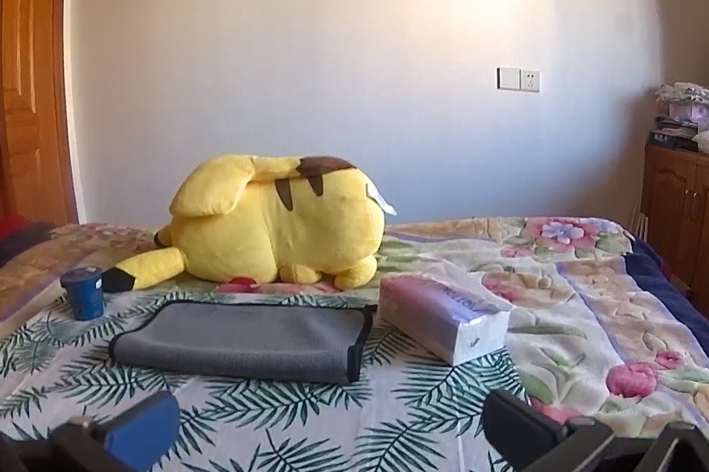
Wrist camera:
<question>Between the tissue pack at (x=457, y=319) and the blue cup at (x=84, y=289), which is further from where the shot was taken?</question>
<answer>The blue cup</answer>
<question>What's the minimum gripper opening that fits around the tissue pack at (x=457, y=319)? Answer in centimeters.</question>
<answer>9.5 cm</answer>
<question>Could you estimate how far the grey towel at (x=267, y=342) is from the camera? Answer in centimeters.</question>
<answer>52.7 cm</answer>
